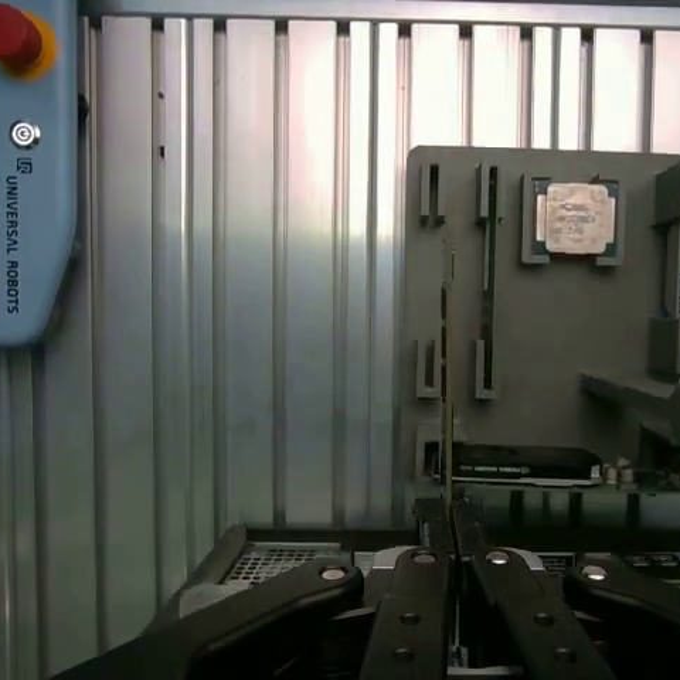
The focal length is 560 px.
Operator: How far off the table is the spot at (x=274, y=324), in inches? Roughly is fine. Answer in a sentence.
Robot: It's 0 inches up.
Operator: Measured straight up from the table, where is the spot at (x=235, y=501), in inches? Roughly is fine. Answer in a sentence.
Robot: It's 0 inches up.
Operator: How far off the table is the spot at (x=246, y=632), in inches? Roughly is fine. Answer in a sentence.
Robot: It's 11 inches up.
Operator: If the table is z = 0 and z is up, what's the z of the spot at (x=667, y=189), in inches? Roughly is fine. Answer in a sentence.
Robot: It's 1 inch up.
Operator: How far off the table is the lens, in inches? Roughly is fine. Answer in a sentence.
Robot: It's 14 inches up.
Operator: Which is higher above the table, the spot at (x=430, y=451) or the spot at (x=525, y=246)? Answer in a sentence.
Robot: The spot at (x=430, y=451) is higher.
